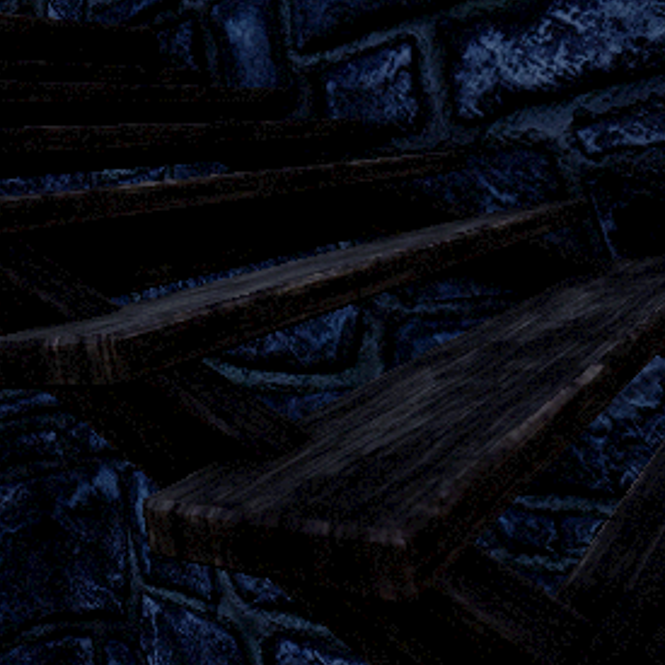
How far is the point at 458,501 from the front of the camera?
0.83 meters

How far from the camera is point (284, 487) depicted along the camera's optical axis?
90cm

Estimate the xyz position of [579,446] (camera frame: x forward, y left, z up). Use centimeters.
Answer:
(278, -77, -33)

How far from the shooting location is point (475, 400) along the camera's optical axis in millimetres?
1126

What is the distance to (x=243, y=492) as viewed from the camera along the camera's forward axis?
2.96 feet

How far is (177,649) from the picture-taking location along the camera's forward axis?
416 cm

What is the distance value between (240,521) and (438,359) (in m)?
0.66

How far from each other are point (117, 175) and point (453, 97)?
5.93 feet

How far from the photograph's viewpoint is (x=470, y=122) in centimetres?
268

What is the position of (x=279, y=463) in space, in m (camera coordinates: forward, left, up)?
(0.98, 0.07, -0.15)

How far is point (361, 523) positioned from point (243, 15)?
2.78m

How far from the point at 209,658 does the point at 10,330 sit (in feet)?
10.4

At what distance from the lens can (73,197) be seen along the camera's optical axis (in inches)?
48.7

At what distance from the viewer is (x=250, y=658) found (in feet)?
12.7

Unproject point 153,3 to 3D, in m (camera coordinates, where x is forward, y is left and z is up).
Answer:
(3.32, 0.83, 1.53)

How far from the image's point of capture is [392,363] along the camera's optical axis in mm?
3089
